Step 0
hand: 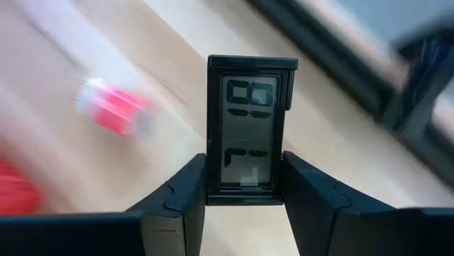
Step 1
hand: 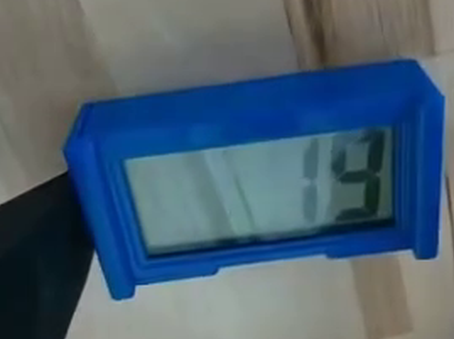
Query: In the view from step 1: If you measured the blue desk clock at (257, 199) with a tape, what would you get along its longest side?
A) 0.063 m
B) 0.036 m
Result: A
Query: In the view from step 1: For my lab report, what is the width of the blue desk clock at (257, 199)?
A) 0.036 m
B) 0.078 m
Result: A
